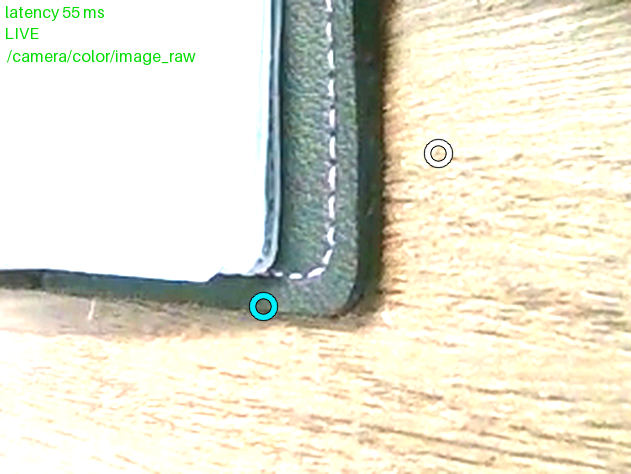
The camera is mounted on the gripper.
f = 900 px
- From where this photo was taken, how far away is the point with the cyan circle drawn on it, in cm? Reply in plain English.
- The point with the cyan circle drawn on it sits about 9.5 centimeters away.
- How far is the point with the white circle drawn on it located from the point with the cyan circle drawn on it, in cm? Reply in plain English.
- About 2.5 centimeters.
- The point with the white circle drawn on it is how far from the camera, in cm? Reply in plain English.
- The depth is 8.4 centimeters.
